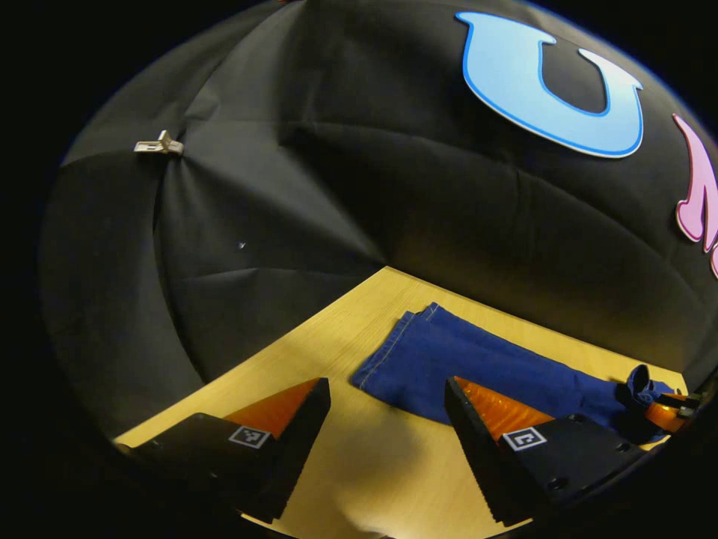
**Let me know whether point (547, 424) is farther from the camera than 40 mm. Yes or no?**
Yes.

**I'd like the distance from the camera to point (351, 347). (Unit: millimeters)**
Seen from the camera, point (351, 347) lies at a depth of 277 mm.

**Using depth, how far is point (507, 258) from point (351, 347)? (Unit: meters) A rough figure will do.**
Measured in 3D, the distance from point (507, 258) to point (351, 347) is 0.28 m.

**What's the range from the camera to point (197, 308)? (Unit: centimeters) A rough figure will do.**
The camera is separated from point (197, 308) by 43 cm.

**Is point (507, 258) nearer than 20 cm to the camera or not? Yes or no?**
No.

